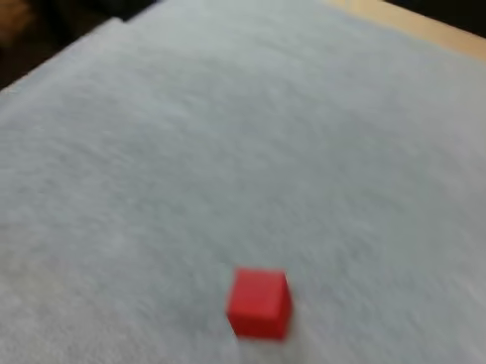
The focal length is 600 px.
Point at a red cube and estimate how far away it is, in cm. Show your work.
Location: (261, 304)
Endpoints: (257, 338), (262, 270)
Size in the image = √((262 - 257)² + (338 - 270)²) = 68 px
Physical size ≈ 5.3 cm
Distance from the camera = focal length · physical size / size in the image = 600 · 5.3 / 68 = 46.8 cm
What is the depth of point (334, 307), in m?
0.478
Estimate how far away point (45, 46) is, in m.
2.019
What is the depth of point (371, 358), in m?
0.449
